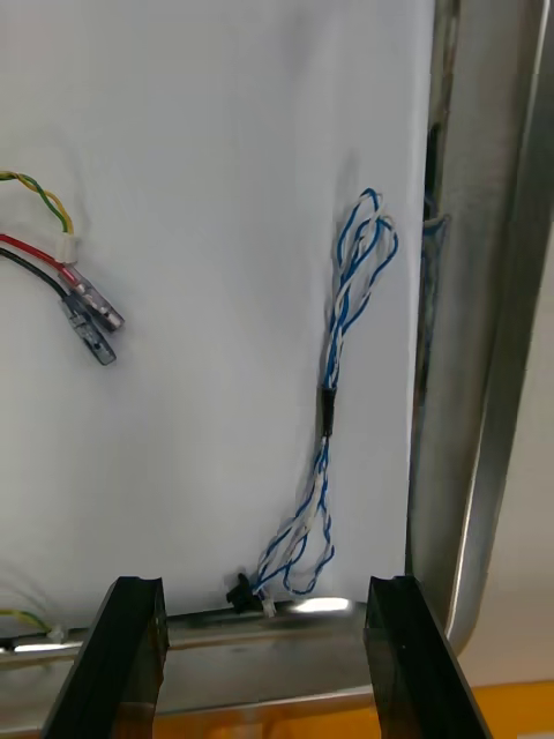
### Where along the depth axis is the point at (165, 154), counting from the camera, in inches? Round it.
approximately 5 inches

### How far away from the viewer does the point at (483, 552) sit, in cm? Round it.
approximately 14 centimetres

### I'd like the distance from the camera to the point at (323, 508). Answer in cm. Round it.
approximately 17 centimetres

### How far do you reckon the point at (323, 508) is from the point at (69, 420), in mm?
approximately 94 millimetres

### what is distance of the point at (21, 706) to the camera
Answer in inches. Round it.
approximately 6 inches

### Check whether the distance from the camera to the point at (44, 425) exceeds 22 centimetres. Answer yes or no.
no

